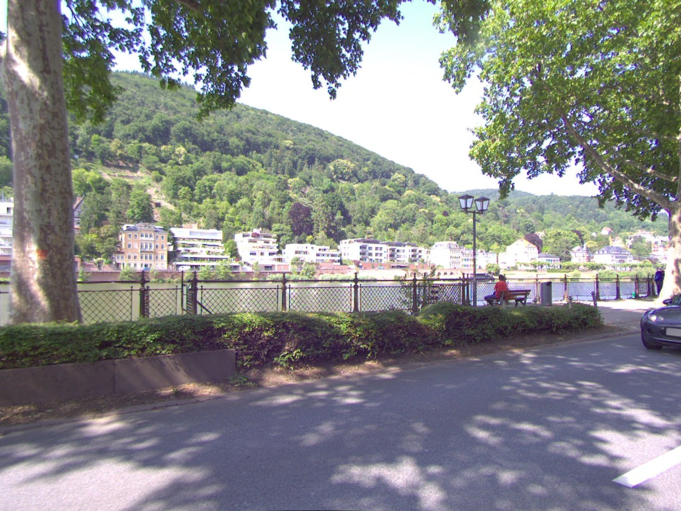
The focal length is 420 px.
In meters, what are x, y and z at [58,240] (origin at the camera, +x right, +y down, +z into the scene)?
(-4.05, -0.21, 5.82)

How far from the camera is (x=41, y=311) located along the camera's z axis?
5.66 m

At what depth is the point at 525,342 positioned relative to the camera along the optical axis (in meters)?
8.71

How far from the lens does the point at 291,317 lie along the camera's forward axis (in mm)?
6198

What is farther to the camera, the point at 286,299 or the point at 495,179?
the point at 495,179

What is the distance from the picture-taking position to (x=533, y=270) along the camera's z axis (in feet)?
66.6

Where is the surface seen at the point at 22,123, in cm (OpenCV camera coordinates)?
(-441, -176, 561)

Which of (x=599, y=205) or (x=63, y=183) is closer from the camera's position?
(x=63, y=183)

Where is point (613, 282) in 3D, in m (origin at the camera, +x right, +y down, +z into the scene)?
(14.83, 1.44, 23.58)

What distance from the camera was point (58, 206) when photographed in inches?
230

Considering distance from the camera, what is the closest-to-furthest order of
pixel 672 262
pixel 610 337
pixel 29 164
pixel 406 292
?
pixel 29 164 → pixel 610 337 → pixel 406 292 → pixel 672 262

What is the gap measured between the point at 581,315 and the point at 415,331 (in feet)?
18.6

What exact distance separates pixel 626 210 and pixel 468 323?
112ft

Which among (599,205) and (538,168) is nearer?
(538,168)

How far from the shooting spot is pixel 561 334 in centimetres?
978

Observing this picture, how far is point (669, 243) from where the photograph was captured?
1928 centimetres

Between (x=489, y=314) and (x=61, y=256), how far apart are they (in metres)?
7.65

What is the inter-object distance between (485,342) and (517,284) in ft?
39.9

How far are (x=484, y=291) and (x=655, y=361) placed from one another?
8.81 meters

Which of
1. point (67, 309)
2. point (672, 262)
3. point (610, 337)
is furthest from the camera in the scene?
point (672, 262)

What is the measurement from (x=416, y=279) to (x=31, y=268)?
12.2 m

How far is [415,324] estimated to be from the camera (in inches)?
294

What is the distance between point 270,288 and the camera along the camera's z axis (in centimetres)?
1048
